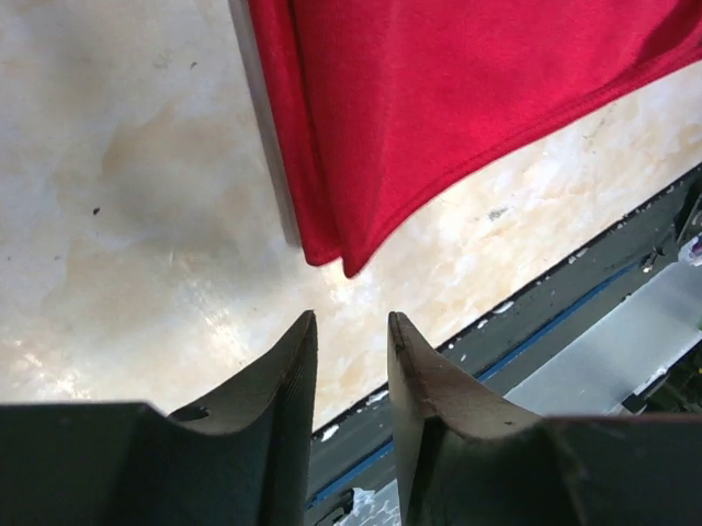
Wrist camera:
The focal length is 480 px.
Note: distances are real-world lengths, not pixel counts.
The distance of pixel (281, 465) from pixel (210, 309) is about 9.2 cm.
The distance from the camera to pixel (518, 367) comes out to 34.5 cm.
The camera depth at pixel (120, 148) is 10.9 cm.
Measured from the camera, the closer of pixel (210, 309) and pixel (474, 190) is pixel (210, 309).
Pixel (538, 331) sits 33.9 cm from the camera.
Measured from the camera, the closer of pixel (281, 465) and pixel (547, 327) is pixel (281, 465).
